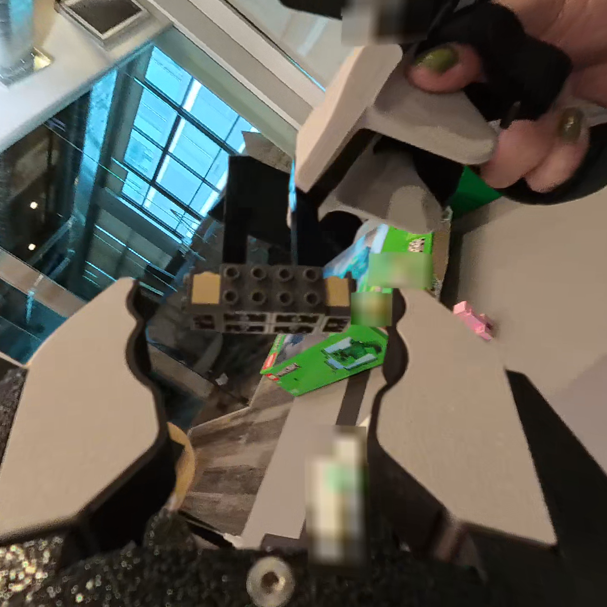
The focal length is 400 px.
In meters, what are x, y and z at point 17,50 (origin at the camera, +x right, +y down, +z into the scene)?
(-1.961, -1.724, 2.544)

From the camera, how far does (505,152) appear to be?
0.175 metres

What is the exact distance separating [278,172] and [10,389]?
1514 millimetres

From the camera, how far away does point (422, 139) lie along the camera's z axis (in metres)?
0.140

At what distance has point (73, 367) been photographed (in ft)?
0.273

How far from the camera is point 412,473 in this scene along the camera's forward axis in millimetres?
69

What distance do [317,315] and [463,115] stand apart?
0.088 metres

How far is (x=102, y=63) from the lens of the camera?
10.323 feet

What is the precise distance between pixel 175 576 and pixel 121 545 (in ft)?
0.082

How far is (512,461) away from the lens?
7.3 centimetres

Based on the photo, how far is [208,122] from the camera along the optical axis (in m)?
4.863

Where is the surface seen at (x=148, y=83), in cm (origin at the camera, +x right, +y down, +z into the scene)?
(-187.7, -263.8, 462.5)

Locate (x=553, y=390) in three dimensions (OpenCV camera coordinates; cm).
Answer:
(18.9, 6.7, 32.7)

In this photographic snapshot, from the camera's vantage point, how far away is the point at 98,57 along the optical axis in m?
3.145

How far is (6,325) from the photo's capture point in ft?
11.965
